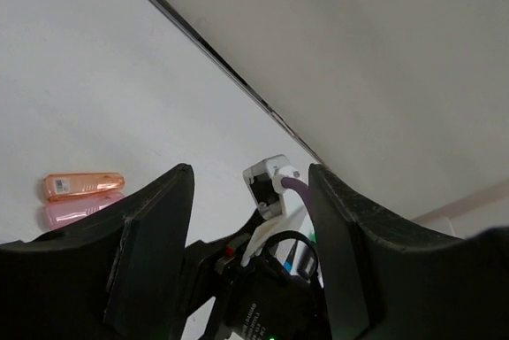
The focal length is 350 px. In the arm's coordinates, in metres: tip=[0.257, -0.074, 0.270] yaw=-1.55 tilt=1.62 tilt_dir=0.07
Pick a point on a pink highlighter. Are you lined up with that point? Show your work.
Pink highlighter: at (60, 213)
Spot straight below the gripper: (22, 306)
Gap right in the image ≈ -0.005 m (measured in the arm's xy plane; from this camera angle, the point appears right of the landing spot)
Gap up in the image ≈ 0.079 m
Image right, in the arm's axes = (cos(yaw), sin(yaw)) = (cos(-1.55), sin(-1.55)) = (0.021, -1.000)
Image up, in the arm's axes = (-sin(yaw), cos(yaw)) = (1.000, 0.021)
Move = gap right × image right + gap up × image up = -0.005 × (0.021, -1.000) + 0.079 × (1.000, 0.021) = (0.079, 0.007) m
Target = tip + move = (0.257, -0.074) + (0.079, 0.007) = (0.336, -0.067) m
Distance to move = √(0.079² + 0.007²) = 0.079 m
Lined up (within 0.02 m)? 0.079 ≥ 0.02, so no
